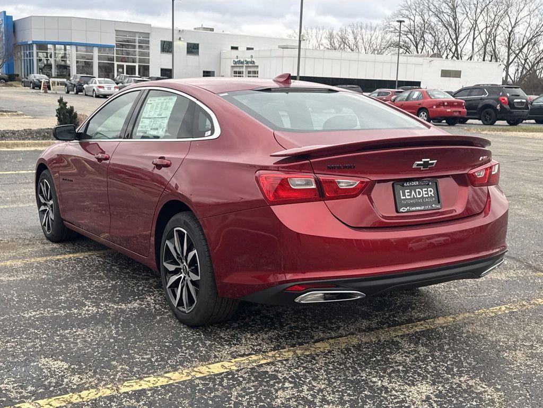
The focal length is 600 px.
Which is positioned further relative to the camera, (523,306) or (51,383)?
(523,306)

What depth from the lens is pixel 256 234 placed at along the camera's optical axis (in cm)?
327

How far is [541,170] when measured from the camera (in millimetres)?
12133

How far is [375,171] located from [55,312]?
2.32 metres

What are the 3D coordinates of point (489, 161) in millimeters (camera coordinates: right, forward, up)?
(1385, 3832, 268)

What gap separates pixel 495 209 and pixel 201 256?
1835 millimetres

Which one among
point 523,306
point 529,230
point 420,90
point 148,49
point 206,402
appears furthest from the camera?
point 148,49

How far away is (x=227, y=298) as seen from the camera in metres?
3.56

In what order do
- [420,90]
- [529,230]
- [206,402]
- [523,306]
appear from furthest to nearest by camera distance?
[420,90]
[529,230]
[523,306]
[206,402]

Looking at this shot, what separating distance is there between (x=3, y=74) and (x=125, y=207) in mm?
78227

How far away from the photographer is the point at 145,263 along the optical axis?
4320 mm

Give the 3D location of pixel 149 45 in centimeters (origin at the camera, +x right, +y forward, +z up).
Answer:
(-1553, 7669, 2004)

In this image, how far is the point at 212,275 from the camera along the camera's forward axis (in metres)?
3.54

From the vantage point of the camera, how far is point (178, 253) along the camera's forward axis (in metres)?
3.85

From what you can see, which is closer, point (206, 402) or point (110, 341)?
point (206, 402)

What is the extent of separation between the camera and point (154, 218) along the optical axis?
4.03 metres

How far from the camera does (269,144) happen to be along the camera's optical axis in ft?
11.2

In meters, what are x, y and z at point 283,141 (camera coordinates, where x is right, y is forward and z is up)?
(0.07, 3.41, 0.35)

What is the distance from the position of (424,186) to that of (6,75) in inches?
3116

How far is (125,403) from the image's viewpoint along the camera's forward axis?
9.48 feet

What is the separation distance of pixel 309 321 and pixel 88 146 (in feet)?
7.89

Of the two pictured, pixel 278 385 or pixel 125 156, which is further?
pixel 125 156

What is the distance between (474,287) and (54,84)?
60365mm
